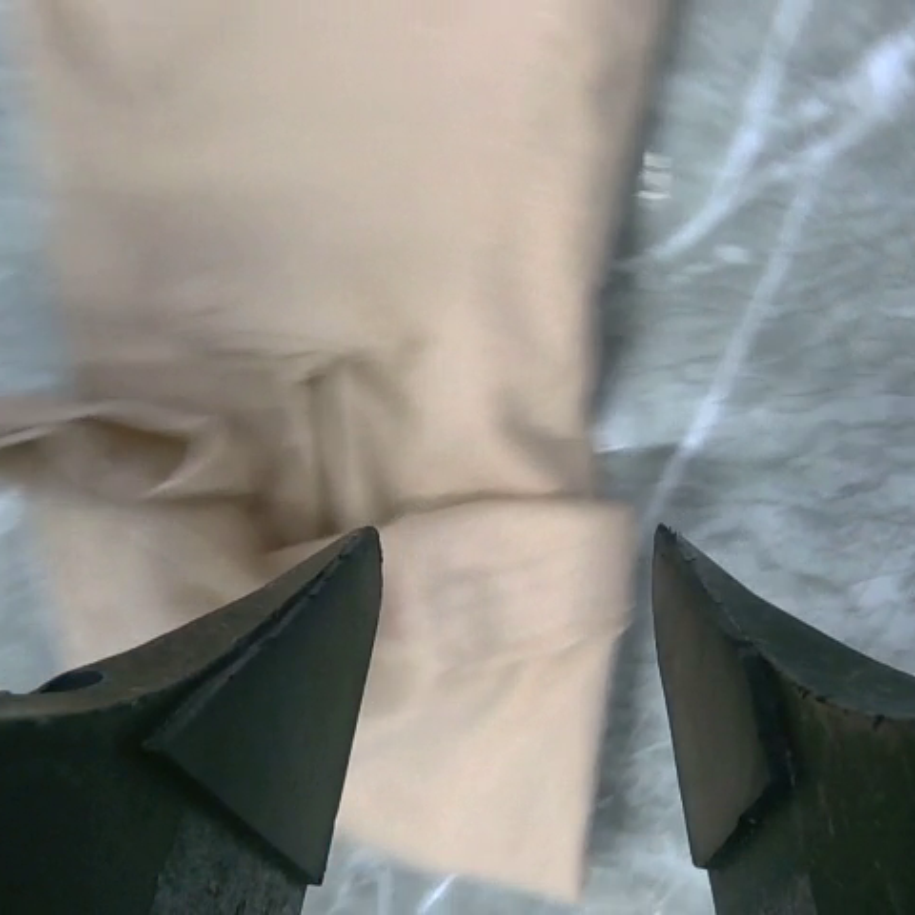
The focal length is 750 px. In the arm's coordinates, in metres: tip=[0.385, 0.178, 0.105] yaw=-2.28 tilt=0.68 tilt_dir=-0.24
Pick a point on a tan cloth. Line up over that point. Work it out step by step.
Tan cloth: pixel (336, 214)
Spot straight below the gripper: (625, 437)
Gap right in the image: about -0.086 m
Gap up in the image: about 0.065 m
Image right, in the arm's axes = (cos(yaw), sin(yaw)) = (cos(-2.28), sin(-2.28)) = (-0.651, -0.759)
Image up, in the arm's axes = (-sin(yaw), cos(yaw)) = (0.759, -0.651)
Move = gap right * image right + gap up * image up = -0.086 * (-0.651, -0.759) + 0.065 * (0.759, -0.651) = (0.105, 0.023) m
Goal = tip + move = (0.385, 0.178) + (0.105, 0.023) = (0.490, 0.201) m
Distance to move = sqrt(0.105^2 + 0.023^2) = 0.107 m
Already lined up (within 0.02 m)? 0.107 >= 0.02, so no
